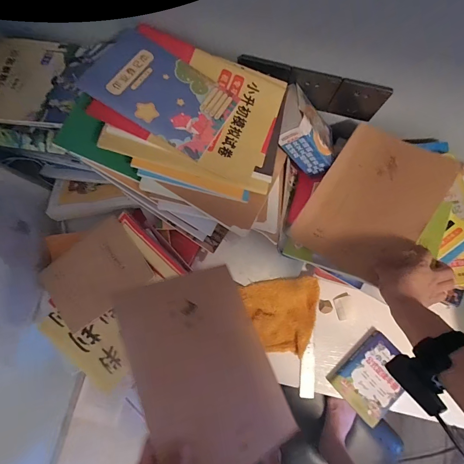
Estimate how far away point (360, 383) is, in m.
0.592
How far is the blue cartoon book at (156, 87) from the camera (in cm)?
47.5
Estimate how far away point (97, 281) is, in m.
0.587
